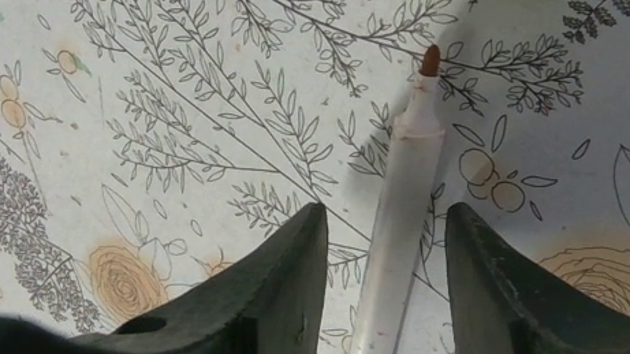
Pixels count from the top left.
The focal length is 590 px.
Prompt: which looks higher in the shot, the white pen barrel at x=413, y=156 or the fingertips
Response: In the shot, the white pen barrel at x=413, y=156 appears higher than the fingertips.

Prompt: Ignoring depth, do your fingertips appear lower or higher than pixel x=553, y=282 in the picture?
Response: The fingertips are higher in the picture.

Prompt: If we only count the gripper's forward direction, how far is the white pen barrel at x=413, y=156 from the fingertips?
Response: The white pen barrel at x=413, y=156: 0.3 inches.

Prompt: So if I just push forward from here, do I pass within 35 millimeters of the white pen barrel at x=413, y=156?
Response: yes

